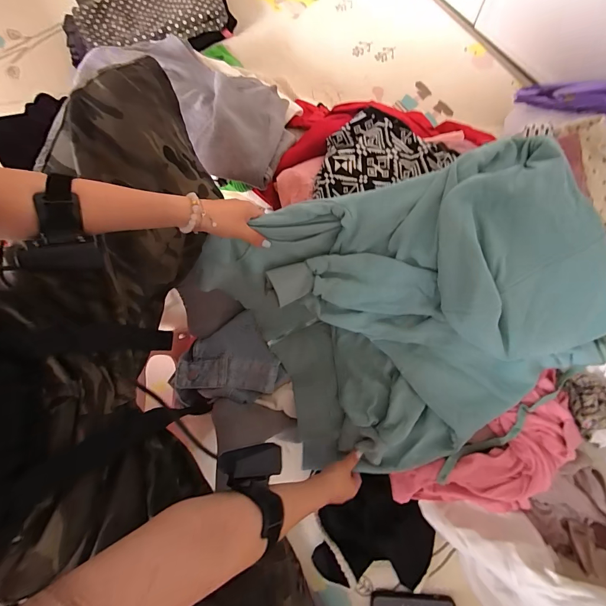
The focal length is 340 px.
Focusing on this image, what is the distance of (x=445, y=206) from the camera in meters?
0.470

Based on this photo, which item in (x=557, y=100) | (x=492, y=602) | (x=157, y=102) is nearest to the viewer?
(x=157, y=102)

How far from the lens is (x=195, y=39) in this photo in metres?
0.877

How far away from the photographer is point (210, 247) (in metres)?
0.497

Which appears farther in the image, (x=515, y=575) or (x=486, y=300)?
(x=515, y=575)

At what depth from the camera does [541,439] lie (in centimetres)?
54.7

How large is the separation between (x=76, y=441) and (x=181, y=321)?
44.3 cm

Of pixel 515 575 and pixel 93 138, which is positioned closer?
pixel 93 138

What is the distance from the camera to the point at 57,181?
0.360 metres

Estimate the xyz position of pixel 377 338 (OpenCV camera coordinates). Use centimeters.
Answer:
(12.6, 5.4, 55.9)

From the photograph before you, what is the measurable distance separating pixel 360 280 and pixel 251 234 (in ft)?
0.612

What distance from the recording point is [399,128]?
1.833 ft

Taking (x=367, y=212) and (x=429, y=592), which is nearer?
(x=367, y=212)

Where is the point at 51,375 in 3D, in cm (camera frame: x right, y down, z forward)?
(-24.3, 6.7, 35.8)

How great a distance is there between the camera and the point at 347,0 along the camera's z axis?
894 mm

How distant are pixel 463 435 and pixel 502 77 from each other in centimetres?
84.6

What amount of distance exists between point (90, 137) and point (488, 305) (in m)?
0.559

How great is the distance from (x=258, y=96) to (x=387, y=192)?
401 mm

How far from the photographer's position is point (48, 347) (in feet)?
1.196

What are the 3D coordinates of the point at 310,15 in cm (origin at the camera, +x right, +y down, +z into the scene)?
(2.3, -85.0, 90.7)

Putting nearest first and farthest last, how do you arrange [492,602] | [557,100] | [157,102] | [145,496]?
[145,496] < [157,102] < [557,100] < [492,602]

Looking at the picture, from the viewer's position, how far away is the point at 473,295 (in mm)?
439

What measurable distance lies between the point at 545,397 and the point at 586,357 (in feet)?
0.309
